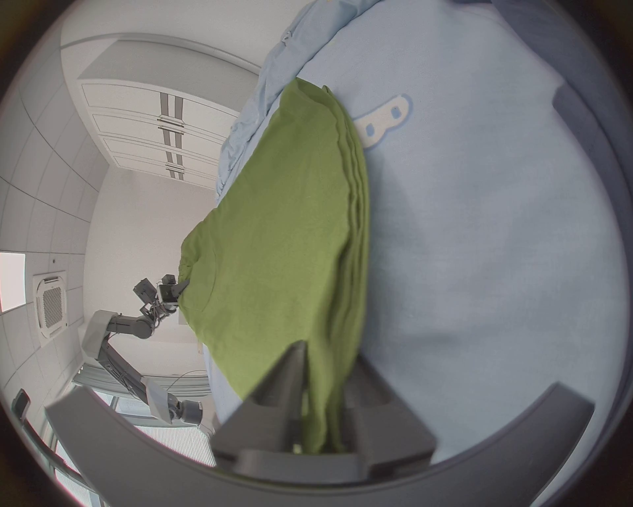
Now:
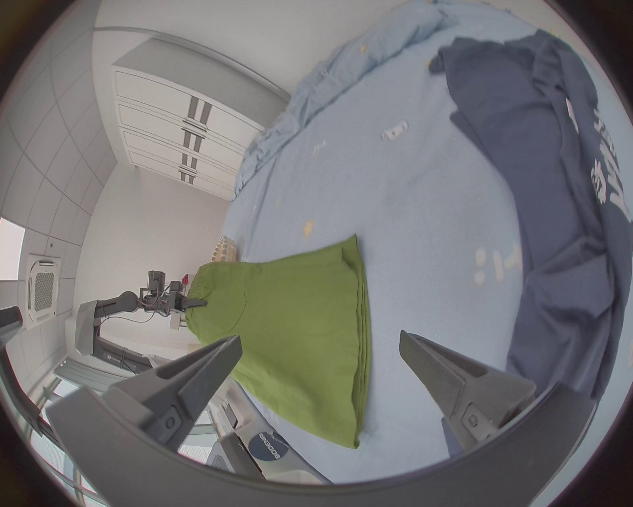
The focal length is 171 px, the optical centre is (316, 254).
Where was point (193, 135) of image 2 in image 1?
[171, 132]
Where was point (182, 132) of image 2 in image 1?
[160, 131]
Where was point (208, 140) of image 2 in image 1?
[187, 134]
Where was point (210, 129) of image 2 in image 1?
[187, 124]
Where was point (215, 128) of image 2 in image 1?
[191, 122]
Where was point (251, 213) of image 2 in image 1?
hidden
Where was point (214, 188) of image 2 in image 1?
[205, 182]
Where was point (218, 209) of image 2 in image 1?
[213, 202]
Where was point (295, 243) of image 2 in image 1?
hidden
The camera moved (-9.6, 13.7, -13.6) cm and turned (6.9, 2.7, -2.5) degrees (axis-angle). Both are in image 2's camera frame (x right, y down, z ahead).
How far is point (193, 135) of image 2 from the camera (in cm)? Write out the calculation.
Match in image 1: (171, 132)
Lens distortion: too large to triangulate
Estimated depth ~ 117.4 cm
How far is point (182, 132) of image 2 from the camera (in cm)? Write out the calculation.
Match in image 1: (160, 131)
Lens distortion: too large to triangulate
Estimated depth ~ 112.3 cm
